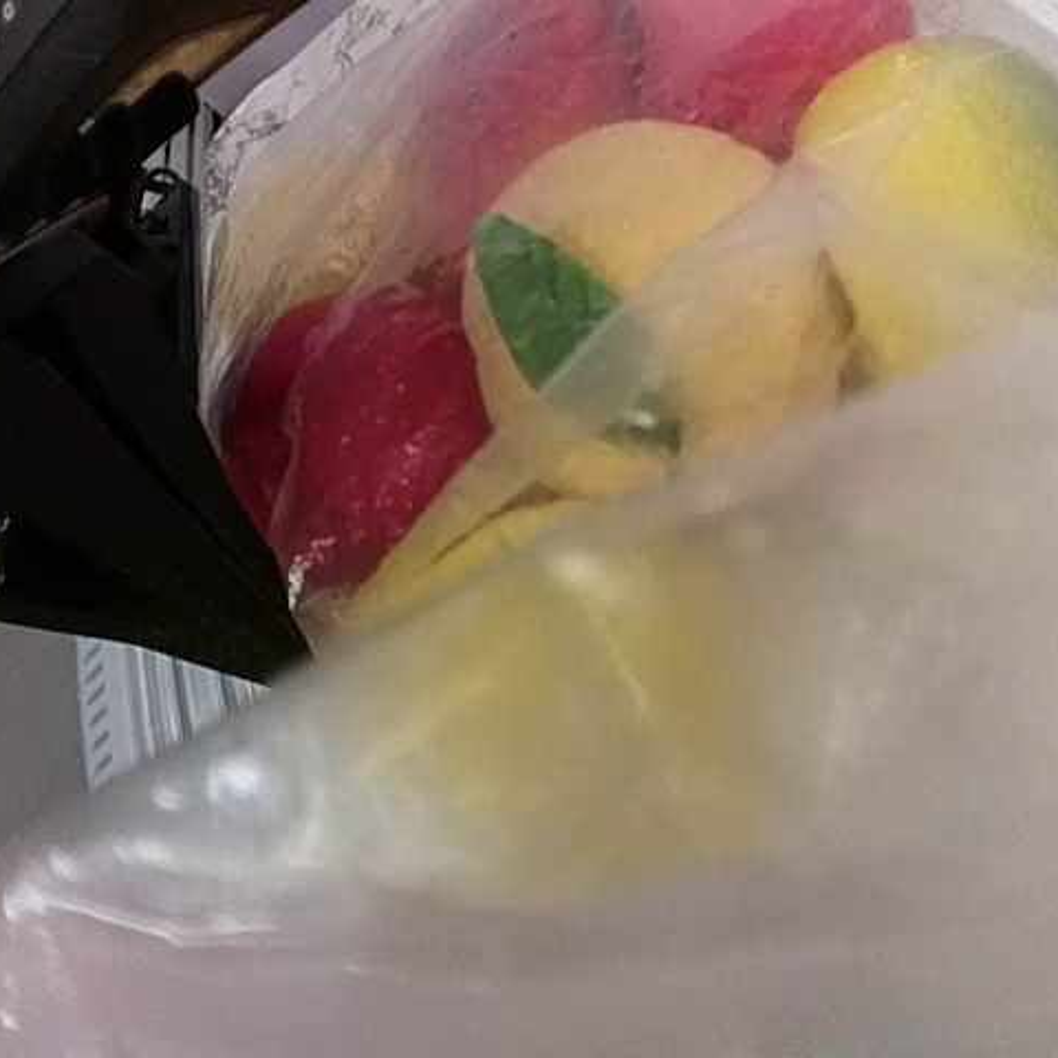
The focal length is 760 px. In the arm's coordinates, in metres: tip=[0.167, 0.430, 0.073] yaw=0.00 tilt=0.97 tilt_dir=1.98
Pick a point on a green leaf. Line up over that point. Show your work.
Green leaf: at (549, 303)
Going straight down, the gripper lands at: (715, 871)
Error right in the picture ≈ -0.002 m
Error up in the picture ≈ 0.098 m
Picture right, in the arm's axes = (cos(yaw), sin(yaw)) = (cos(0.00), sin(0.00)) = (1.000, 0.000)
Picture up, in the arm's axes = (-sin(yaw), cos(yaw)) = (0.000, 1.000)
Move = error right · picture right + error up · picture up = -0.002 · (1.000, 0.000) + 0.098 · (0.000, 1.000) = (-0.002, 0.098) m
Goal = tip + move = (0.167, 0.430) + (-0.002, 0.098) = (0.165, 0.528) m
Distance to move = √((-0.002)² + 0.098²) = 0.098 m
Lined up to begin with (within 0.02 m)? 0.098 ≥ 0.02, so no
